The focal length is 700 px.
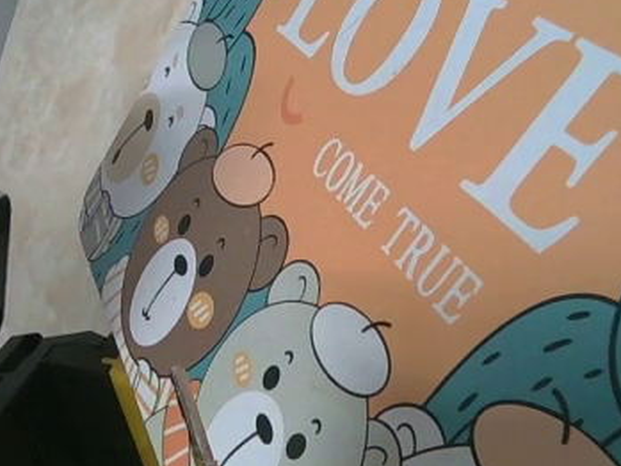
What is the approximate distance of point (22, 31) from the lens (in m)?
0.593

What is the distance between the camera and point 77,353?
0.197 m

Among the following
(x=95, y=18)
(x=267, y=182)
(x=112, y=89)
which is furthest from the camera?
(x=95, y=18)

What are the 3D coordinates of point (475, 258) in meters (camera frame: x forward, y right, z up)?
(0.096, 0.022, -0.004)

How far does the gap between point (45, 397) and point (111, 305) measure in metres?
0.046

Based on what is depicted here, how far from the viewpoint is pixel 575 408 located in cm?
8.1

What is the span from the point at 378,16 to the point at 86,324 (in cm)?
26.3

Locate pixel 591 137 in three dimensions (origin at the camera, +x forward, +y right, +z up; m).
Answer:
(0.089, 0.033, 0.011)

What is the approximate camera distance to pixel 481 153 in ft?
0.329

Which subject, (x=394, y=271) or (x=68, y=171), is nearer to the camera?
(x=394, y=271)

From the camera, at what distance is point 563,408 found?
0.269 ft

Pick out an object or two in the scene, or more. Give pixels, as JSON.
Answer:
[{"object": "thin silver key", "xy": [198, 425]}]

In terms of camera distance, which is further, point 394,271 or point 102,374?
point 102,374

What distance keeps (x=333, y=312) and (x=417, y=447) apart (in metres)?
0.026

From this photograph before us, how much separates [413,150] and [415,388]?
0.118 feet

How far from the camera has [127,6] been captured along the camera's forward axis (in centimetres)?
42.4

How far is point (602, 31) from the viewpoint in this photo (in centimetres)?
9.3

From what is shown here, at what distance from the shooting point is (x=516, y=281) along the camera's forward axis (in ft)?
0.298
